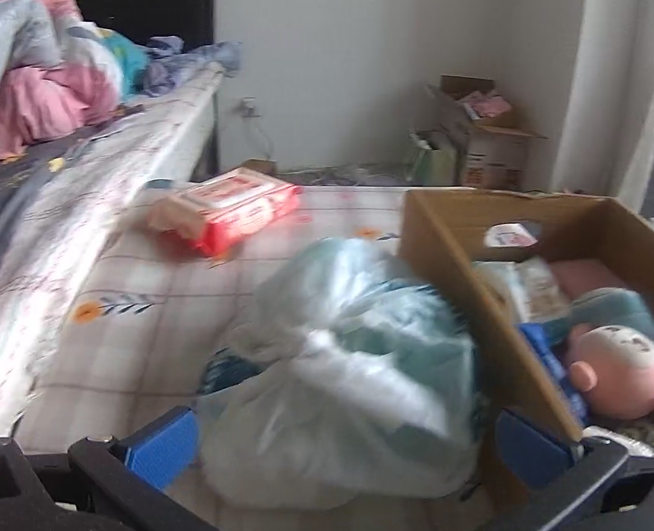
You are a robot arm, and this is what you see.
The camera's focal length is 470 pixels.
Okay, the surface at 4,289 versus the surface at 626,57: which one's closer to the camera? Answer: the surface at 4,289
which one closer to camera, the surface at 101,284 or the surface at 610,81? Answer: the surface at 101,284
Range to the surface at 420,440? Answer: 0.252 m
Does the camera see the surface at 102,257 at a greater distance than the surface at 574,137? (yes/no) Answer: no
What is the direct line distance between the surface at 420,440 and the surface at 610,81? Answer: 1.745 m
